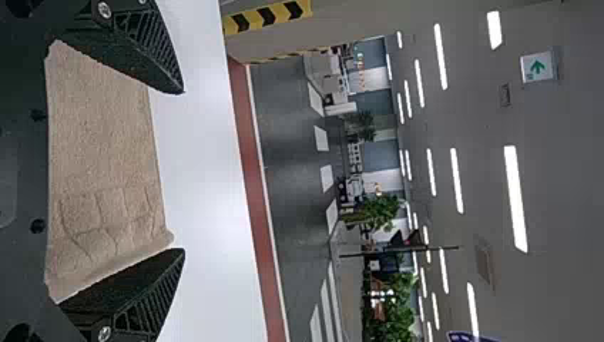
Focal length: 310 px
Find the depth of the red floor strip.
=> 9.9 ft
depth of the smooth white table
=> 1.5 ft
